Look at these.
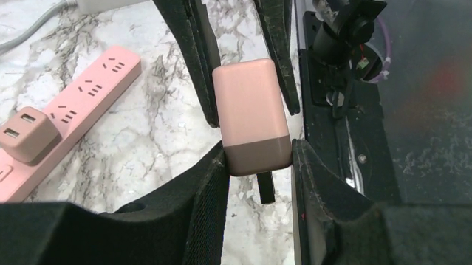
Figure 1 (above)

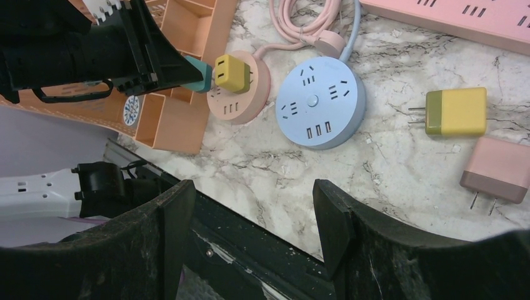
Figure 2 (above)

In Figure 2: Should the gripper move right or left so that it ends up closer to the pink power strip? right
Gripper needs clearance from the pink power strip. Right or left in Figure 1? right
